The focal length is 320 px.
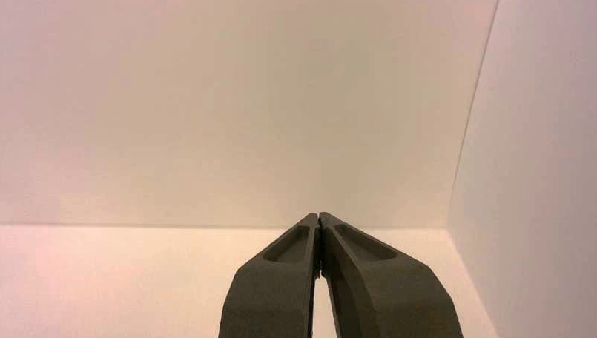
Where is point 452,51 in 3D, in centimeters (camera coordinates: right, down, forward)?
(19.9, -15.2, 40.4)

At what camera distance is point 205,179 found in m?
0.491

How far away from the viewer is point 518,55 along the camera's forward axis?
35.3 centimetres

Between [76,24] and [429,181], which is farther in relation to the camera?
[429,181]

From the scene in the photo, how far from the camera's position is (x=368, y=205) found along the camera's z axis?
0.510m

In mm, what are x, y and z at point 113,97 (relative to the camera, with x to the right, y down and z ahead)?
(-253, -98, 431)

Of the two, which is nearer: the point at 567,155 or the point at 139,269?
the point at 567,155

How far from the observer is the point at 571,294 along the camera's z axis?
0.974 feet

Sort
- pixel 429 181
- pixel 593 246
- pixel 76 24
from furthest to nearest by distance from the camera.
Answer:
pixel 429 181, pixel 76 24, pixel 593 246

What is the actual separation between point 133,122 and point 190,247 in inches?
8.16

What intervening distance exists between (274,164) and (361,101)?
0.157 metres

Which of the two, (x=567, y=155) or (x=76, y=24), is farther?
(x=76, y=24)

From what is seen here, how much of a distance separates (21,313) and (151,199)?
0.210 m

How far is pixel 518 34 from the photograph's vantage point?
13.88 inches

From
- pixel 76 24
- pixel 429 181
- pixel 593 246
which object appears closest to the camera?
pixel 593 246

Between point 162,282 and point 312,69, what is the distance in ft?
1.177

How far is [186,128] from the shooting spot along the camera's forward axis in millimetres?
451

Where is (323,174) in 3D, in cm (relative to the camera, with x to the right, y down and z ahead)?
(3.9, 0.9, 48.5)

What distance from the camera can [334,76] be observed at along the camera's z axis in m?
0.419

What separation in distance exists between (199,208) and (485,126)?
439 millimetres

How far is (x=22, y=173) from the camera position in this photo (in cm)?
49.2

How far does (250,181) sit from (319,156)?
11.4 centimetres

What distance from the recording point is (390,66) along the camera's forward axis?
412 millimetres
